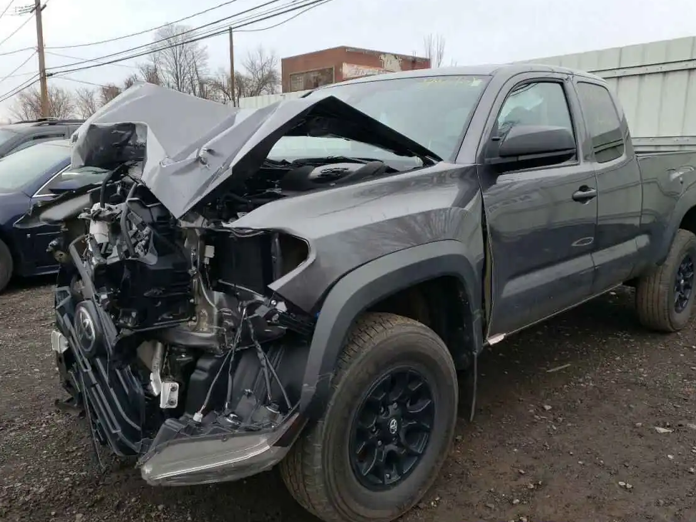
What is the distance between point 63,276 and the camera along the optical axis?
3.27 m

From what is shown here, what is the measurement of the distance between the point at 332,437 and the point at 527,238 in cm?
156

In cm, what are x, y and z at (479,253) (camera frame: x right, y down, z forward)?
(63, -3, 282)

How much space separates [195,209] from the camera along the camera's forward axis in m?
2.25

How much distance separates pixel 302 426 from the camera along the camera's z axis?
213cm

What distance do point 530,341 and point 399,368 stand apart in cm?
276

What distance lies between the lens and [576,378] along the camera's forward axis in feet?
13.6

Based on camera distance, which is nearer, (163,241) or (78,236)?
(163,241)

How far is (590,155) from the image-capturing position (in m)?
3.74

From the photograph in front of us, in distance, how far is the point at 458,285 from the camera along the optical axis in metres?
2.76

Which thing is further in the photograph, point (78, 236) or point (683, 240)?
point (683, 240)

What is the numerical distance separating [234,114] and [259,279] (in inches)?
41.4

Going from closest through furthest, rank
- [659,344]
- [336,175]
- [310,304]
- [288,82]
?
[310,304]
[336,175]
[659,344]
[288,82]

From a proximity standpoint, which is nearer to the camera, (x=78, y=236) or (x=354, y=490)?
(x=354, y=490)

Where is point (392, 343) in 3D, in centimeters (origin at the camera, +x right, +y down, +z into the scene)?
(18, 33, 239)

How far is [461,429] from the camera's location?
3.44m

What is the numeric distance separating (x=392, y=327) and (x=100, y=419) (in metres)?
1.26

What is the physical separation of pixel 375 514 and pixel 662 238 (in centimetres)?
323

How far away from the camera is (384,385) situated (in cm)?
246

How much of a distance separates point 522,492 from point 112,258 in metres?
2.14

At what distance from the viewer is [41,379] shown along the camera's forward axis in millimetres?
4142

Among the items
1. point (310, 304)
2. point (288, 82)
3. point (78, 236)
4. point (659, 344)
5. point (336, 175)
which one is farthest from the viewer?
point (288, 82)

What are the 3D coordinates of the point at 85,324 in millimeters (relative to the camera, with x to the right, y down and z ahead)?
(-1103, 266, 2503)
